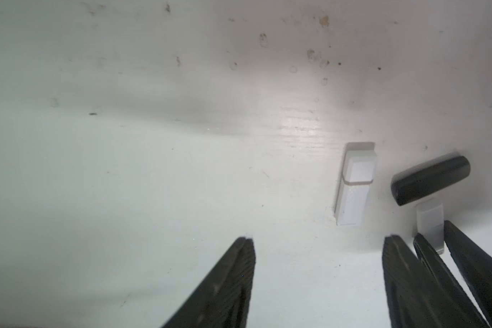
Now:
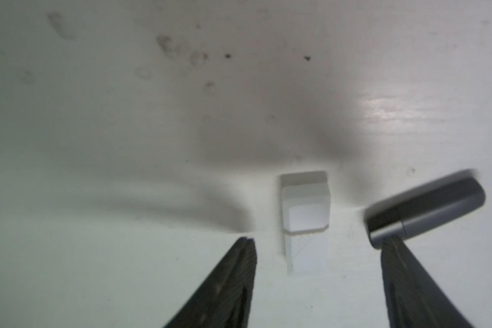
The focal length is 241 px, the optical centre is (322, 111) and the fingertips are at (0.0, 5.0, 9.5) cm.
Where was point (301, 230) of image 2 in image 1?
[356, 182]
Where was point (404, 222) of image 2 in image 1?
[420, 183]
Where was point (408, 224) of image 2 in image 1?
[423, 186]
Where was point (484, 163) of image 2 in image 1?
[468, 146]
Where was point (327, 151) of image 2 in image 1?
[378, 128]
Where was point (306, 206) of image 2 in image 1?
[363, 163]
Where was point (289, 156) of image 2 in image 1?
[355, 130]
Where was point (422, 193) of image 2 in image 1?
[432, 164]
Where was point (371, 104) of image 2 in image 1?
[407, 99]
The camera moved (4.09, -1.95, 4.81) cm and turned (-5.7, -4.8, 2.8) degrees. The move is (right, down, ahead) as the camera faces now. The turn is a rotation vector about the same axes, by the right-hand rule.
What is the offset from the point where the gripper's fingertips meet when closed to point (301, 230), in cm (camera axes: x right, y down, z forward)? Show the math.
Match in image 1: (356, 182)
Lens distortion: small
Without the rotation = (356, 182) rotated by (5.7, 4.8, -2.8) degrees = (379, 155)
Shift in x = 379 - 301 = 78 px
Pixels from centre = 379 - 322 = 57 px
Depth = (focal length * move right - pixels from centre * move ahead) / shift = (241 * 4.09 - 57 * 4.81) / 78 = (985.69 - 274.17) / 78 = 711.52 / 78 = 9.1 cm
Right of the camera ~ -0.8 cm
Down from the camera ~ 4.2 cm
From the fingertips = (right, down, depth) - fingertips = (-0.8, 4.2, 9.1) - (0.0, 5.0, 9.5) = (-0.8, -0.8, -0.4) cm
If I closed now, would that point be between the fingertips? yes
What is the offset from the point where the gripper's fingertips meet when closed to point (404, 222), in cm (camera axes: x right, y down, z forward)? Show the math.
Match in image 1: (420, 183)
Lens distortion: small
Without the rotation = (420, 183) rotated by (5.7, 4.8, -2.8) degrees = (445, 154)
Shift in y = 154 - 222 = -68 px
Pixels from centre = 154 - 111 = 43 px
Depth = (focal length * move down - pixels from centre * move ahead) / shift = (241 * (-1.95) - 43 * 4.81) / (-68) = (-469.95 - 206.83) / (-68) = -676.78 / (-68) = 10.0 cm
Right of the camera ~ 3.4 cm
Down from the camera ~ 4.3 cm
From the fingertips = (right, down, depth) - fingertips = (3.4, 4.3, 10.0) - (0.0, 5.0, 9.5) = (3.4, -0.7, 0.5) cm
If I closed now, would that point be between the fingertips? maybe
